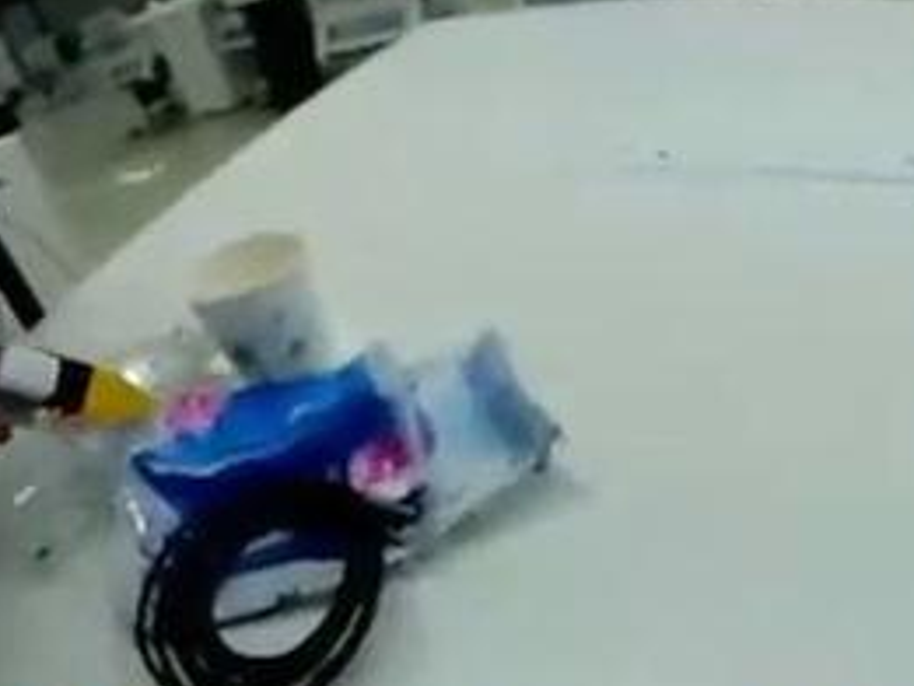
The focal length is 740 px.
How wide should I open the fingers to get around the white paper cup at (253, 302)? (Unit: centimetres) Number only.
6.1
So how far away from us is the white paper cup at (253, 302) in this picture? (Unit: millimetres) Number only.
363
